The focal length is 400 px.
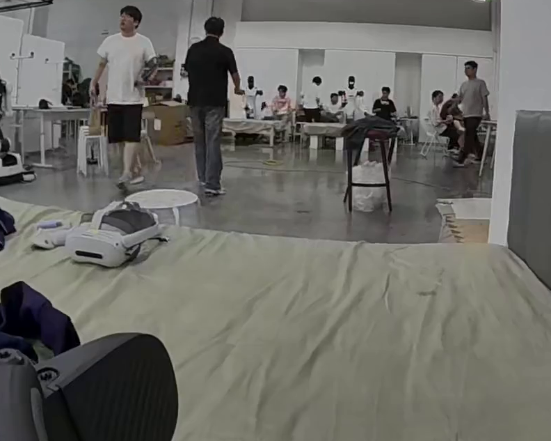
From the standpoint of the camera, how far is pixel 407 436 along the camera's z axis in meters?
0.414

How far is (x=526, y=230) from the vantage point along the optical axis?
2.712 feet

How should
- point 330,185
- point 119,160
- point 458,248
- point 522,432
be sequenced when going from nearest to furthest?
point 522,432 → point 458,248 → point 330,185 → point 119,160

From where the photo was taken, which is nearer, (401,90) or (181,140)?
(401,90)

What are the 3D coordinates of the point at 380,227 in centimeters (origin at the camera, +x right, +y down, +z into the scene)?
(77.7, 6.1, 289.7)

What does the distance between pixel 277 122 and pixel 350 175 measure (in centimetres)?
441.4

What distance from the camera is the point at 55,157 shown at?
528.2cm

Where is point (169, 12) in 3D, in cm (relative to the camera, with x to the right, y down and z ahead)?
(-253.0, -423.8, 769.3)

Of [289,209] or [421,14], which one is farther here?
[421,14]

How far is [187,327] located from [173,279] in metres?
0.198

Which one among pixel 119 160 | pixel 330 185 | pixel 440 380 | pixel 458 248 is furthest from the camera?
pixel 119 160

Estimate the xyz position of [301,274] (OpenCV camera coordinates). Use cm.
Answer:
(5.5, 12.0, 89.4)

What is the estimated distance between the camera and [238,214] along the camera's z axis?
10.908 ft

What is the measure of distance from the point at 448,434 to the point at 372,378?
14.2 centimetres

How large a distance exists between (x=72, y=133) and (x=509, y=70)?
6.261 meters

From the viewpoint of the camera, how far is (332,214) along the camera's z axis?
3.316 metres

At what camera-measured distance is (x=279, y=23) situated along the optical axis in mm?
7194

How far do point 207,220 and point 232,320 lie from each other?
8.168ft

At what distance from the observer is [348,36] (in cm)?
684.6

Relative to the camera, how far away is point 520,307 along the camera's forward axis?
0.651 metres

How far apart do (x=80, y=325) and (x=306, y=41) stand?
7.404 m

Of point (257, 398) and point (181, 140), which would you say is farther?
point (181, 140)

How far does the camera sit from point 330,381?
0.529 m
